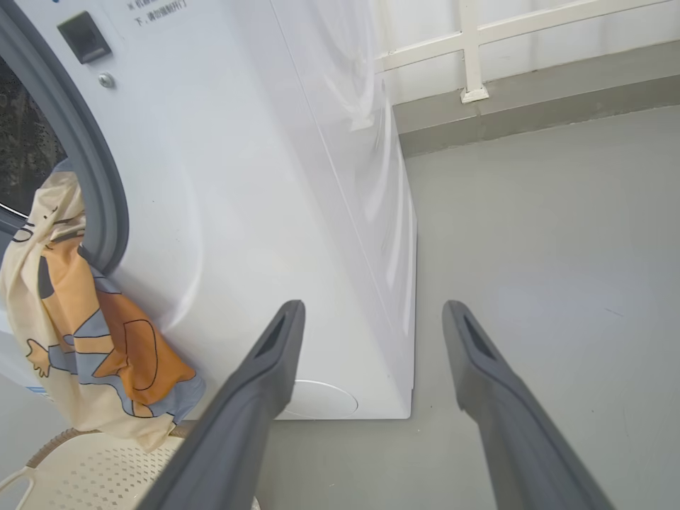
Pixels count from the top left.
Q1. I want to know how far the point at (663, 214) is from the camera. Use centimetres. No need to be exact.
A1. 50

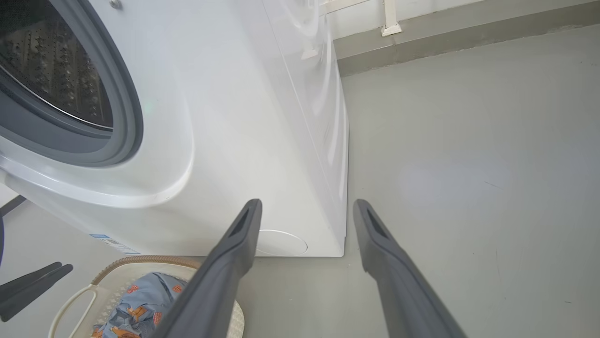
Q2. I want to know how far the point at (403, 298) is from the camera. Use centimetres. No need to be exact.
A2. 6

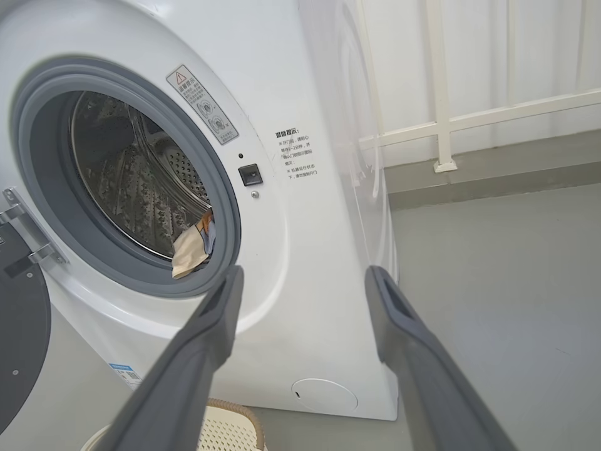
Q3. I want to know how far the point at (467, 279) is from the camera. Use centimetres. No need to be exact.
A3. 68

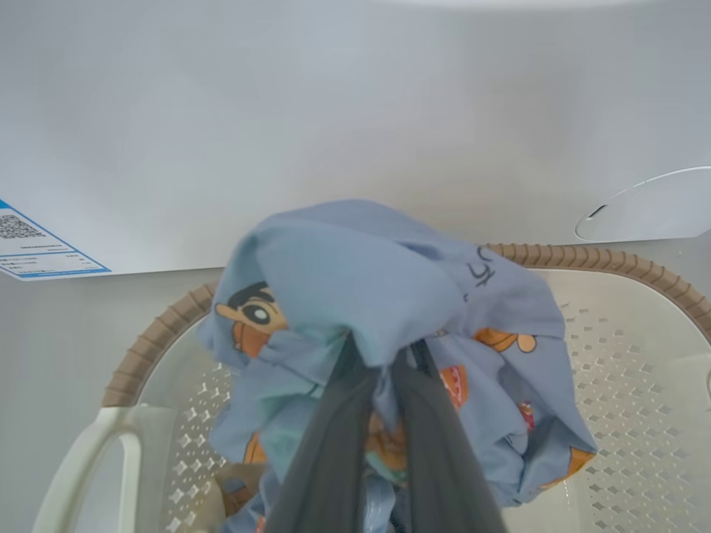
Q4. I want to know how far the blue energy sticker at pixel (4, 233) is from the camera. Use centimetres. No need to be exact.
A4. 21

